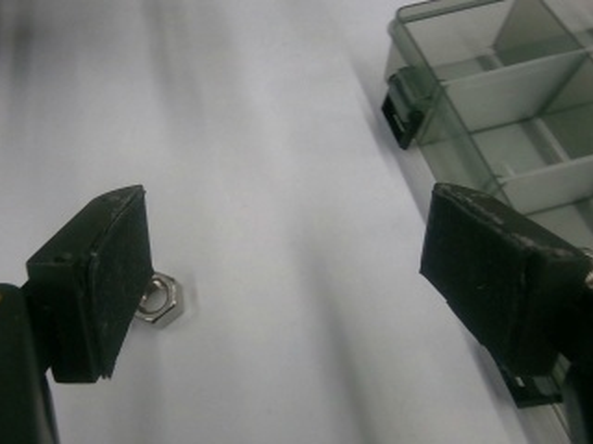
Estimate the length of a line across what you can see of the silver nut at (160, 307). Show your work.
Physical size: about 1.9 cm
Edge pixels: (153, 325), (172, 281)
Apparent size = sqrt((172 - 153)^2 + (325 - 281)^2) = 48 px
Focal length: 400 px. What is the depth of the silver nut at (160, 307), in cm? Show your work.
Depth = focal length * physical size / apparent size = 400 * 1.9 / 48 = 15.8 cm
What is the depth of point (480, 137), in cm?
19.8
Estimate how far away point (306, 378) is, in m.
0.157
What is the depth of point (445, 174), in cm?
17.7
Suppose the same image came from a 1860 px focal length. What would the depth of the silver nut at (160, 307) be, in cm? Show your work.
Depth = focal length * physical size / apparent size = 1860 * 1.9 / 48 = 73.6 cm
